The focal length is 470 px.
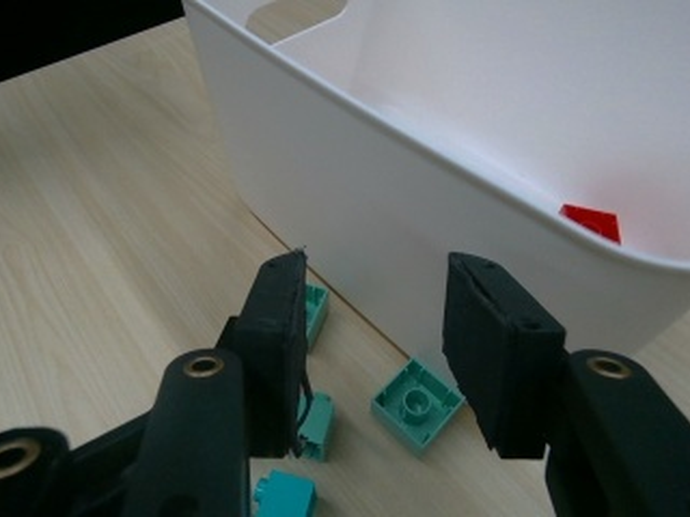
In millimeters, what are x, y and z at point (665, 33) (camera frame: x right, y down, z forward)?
(157, -111, 231)

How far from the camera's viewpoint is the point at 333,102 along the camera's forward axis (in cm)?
15.8

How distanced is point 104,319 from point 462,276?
0.244m

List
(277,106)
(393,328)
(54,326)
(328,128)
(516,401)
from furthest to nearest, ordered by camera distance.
1. (54,326)
2. (393,328)
3. (277,106)
4. (328,128)
5. (516,401)

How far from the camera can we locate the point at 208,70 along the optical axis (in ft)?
0.731

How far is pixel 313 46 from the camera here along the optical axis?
12.17 inches

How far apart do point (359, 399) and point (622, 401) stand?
191 millimetres

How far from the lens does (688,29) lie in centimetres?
22.4

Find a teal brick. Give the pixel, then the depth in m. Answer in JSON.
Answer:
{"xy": [415, 406], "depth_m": 0.228}

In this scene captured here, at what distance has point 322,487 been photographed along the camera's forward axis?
217 mm

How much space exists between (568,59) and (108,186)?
1.030ft

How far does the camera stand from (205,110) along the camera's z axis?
0.391 meters

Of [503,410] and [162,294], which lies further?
[162,294]

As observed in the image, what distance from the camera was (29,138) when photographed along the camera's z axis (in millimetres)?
370

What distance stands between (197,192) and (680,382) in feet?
1.035

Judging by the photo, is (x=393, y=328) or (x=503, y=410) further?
(x=393, y=328)

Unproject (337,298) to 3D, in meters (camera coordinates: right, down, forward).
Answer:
(-0.005, 0.024, 0.280)

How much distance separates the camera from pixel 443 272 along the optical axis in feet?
0.563
